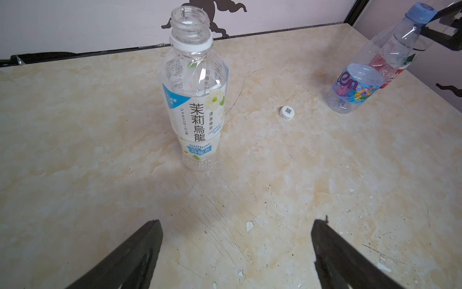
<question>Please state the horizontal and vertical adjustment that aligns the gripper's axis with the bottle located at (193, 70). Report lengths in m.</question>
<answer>0.031 m to the left, 0.075 m up.</answer>
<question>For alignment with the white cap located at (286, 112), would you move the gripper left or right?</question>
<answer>Right.</answer>
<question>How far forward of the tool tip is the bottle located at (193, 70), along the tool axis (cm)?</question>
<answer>About 7.2 cm.</answer>
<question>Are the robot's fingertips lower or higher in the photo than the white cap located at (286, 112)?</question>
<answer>Lower.</answer>
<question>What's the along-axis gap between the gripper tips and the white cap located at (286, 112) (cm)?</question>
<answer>About 27.1 cm.</answer>
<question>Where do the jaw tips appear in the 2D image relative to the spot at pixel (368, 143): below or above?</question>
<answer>Below.</answer>
